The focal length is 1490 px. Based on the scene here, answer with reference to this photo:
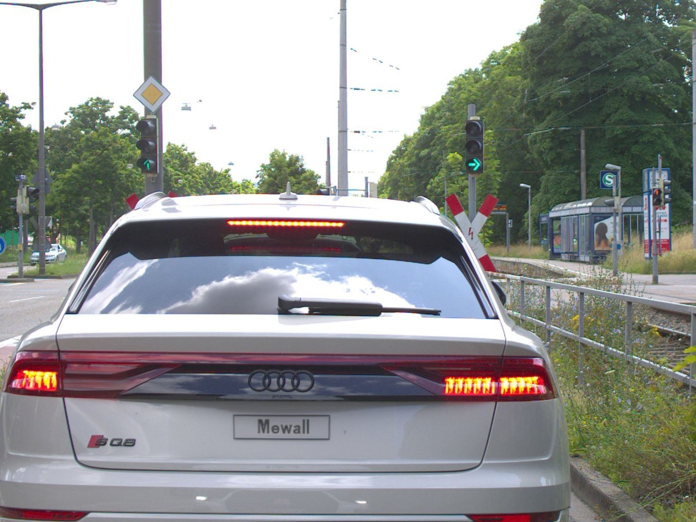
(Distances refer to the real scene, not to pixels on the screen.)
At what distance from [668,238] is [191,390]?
51152 millimetres

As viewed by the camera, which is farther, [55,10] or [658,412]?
[55,10]

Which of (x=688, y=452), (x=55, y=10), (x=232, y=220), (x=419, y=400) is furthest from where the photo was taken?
(x=55, y=10)

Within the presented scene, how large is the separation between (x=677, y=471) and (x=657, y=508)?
0.72ft

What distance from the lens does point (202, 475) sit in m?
4.49

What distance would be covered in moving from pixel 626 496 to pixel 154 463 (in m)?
4.41

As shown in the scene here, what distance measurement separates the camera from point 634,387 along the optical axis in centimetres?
970

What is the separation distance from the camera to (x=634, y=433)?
7.84 metres

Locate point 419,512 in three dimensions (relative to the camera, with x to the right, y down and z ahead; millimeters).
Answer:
(216, 750, 4476)

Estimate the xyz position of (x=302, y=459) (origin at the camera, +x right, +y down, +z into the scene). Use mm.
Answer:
(-140, 602, 4548)

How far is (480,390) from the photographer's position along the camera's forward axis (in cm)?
473

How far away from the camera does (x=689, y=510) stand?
760cm

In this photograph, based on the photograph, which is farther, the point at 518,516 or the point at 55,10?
the point at 55,10

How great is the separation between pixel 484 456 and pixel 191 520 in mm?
912

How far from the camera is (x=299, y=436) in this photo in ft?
14.7

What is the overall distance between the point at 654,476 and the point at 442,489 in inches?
153

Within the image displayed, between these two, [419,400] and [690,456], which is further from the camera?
[690,456]

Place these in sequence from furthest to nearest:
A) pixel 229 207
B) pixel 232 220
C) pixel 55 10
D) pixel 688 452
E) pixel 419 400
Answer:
pixel 55 10, pixel 688 452, pixel 229 207, pixel 232 220, pixel 419 400

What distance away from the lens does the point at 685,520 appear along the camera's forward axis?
734 cm

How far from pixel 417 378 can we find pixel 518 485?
448mm

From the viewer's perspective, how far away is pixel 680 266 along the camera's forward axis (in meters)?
52.3

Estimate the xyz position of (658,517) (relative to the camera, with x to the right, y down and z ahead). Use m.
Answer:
(1.59, 1.31, 7.63)

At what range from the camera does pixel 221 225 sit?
5.01m
